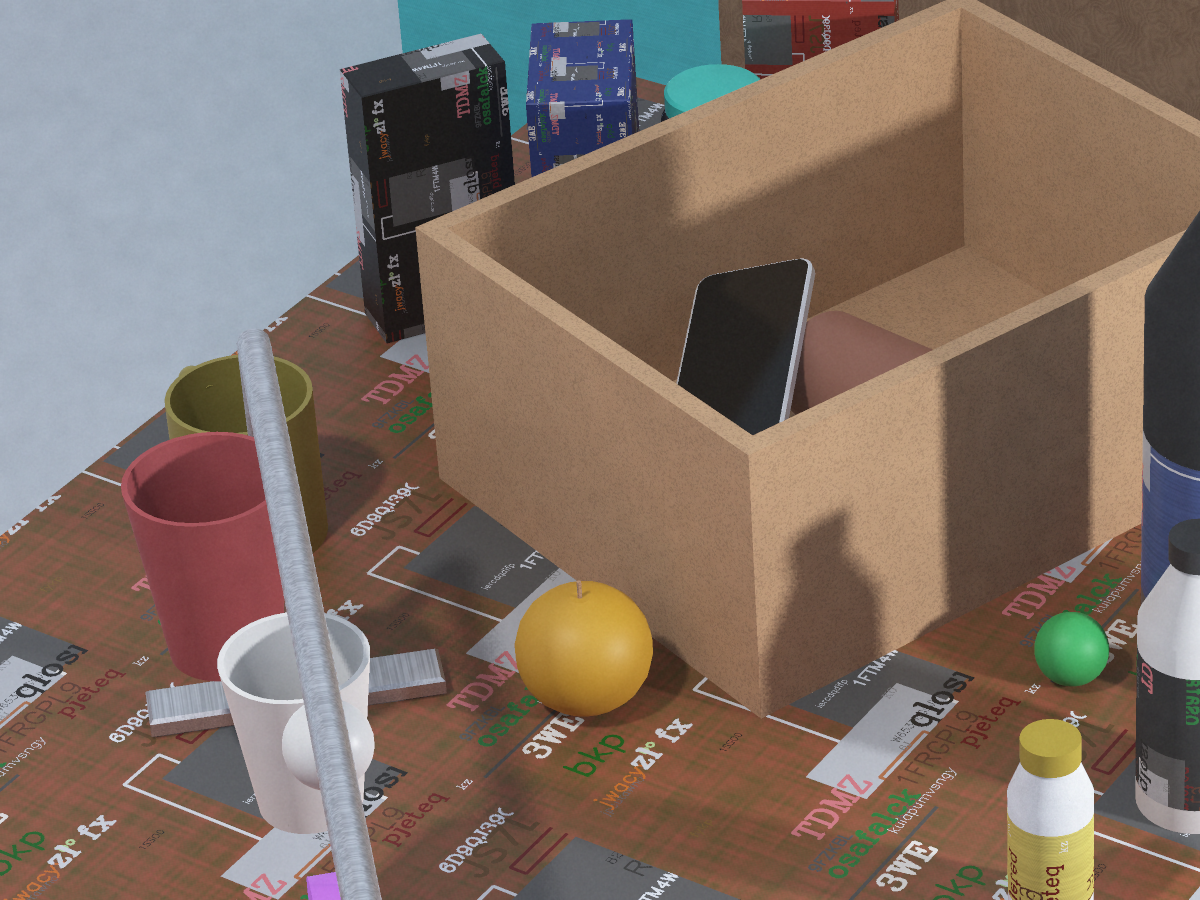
Input: which of pixel (915, 89) and the bottle at (1050, 817) does the camera see from farther away
Tell me briefly.
Output: Farther: pixel (915, 89)
Input: depth of the box at (420, 160)
(Unit: cm) Answer in a sentence.
Output: The box at (420, 160) sits about 264 centimetres away.
Input: What's the camera depth reading for pixel (842, 302) (cm)? Answer in a sentence.
Output: The depth is 270 centimetres.
Input: How far away does the ball at (1071, 649) sit from the point where this was shot (cm)? Answer in a sentence.
Output: I'd estimate 235 centimetres.
Input: Could you estimate how far the cup at (203, 542) is from the camera (cm)? Answer in a sentence.
Output: I'd say 223 centimetres.
